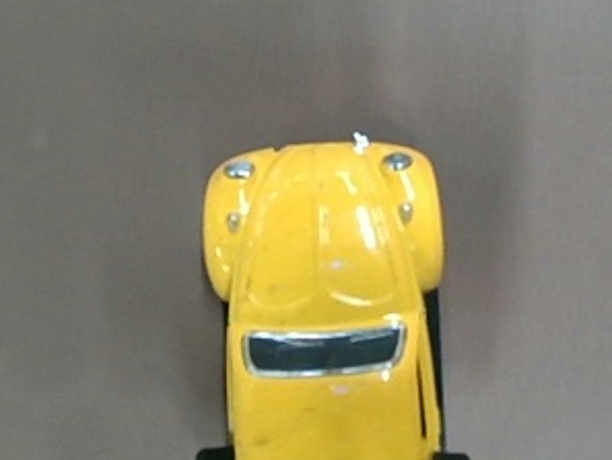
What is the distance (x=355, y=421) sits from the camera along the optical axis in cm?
13.9

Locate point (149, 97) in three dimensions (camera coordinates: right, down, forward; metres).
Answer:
(-0.033, -0.028, 0.174)

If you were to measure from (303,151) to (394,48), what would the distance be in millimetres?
37

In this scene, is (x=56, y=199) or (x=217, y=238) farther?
(x=56, y=199)

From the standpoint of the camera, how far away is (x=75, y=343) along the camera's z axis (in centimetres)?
18.2

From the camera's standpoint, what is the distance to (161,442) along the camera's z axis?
18.3 cm

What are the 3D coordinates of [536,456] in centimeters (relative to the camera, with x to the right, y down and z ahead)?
(5.2, 5.1, 17.7)

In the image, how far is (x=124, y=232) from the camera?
17.8cm

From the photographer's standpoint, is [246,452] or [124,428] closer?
[246,452]

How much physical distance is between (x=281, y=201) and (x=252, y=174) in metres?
0.011

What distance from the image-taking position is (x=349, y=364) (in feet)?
0.453

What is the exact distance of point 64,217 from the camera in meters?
0.179

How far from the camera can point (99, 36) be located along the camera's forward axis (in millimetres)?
174

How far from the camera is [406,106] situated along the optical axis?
0.557 ft

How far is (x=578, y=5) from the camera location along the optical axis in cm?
16.5

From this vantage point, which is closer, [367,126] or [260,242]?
[260,242]

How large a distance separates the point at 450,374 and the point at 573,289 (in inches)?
1.31

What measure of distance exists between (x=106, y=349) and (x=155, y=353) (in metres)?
0.011

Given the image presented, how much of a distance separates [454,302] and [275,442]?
0.180 ft

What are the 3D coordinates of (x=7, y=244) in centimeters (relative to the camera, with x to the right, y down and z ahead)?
(-6.4, 0.3, 18.1)

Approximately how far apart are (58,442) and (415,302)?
3.63 inches
